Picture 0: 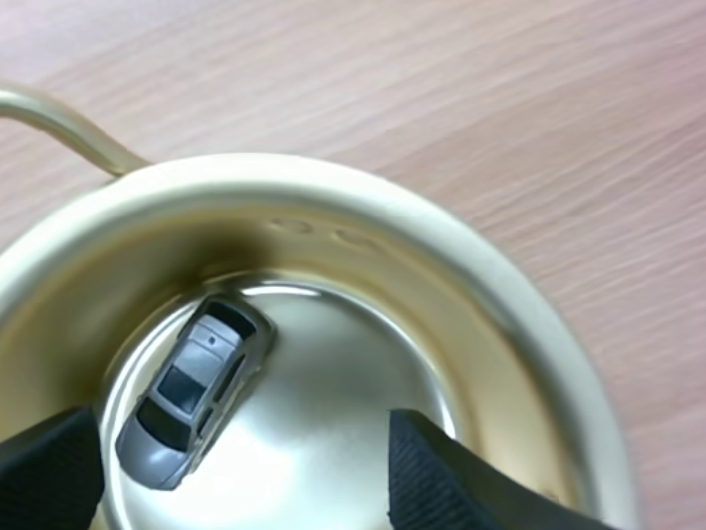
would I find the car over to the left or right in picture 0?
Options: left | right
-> left
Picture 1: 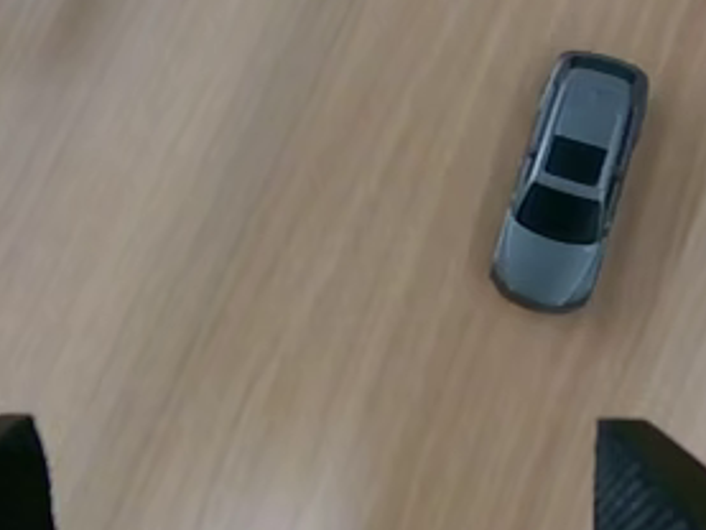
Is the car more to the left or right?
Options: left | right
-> right
